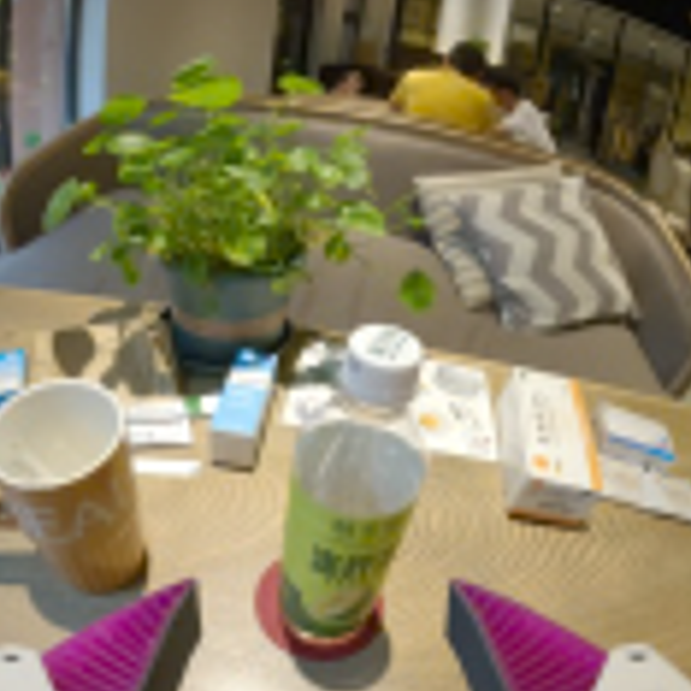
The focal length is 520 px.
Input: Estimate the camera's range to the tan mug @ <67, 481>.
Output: about 22.9 cm
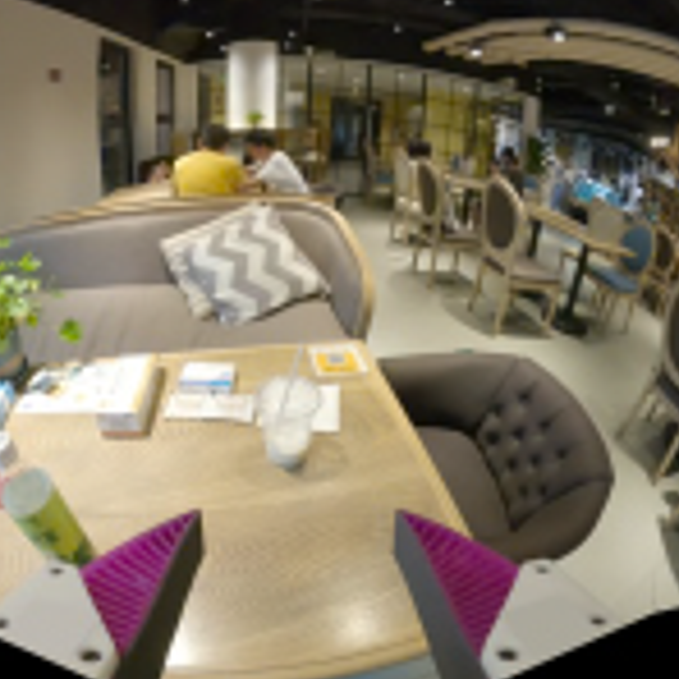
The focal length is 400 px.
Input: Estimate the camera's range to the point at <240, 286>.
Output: about 133.4 cm
